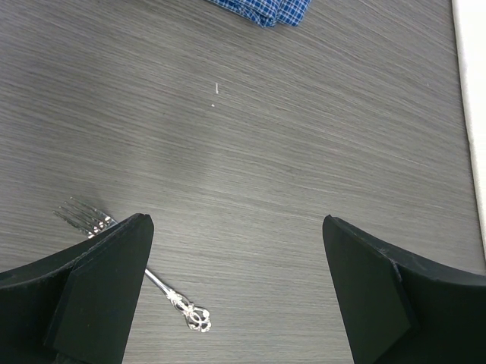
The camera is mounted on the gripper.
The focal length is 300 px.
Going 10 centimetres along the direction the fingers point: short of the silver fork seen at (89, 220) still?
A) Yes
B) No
B) No
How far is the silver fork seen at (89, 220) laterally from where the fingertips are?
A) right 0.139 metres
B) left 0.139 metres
B) left 0.139 metres
